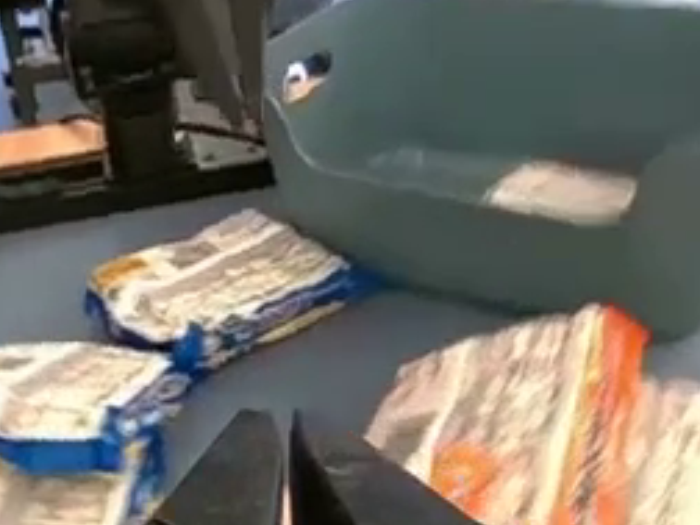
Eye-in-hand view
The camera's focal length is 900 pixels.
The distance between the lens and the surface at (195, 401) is 18 inches.
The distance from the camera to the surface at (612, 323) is 15 inches.
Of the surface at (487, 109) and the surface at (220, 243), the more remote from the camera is the surface at (487, 109).
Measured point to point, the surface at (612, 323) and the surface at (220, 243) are 9 inches apart.
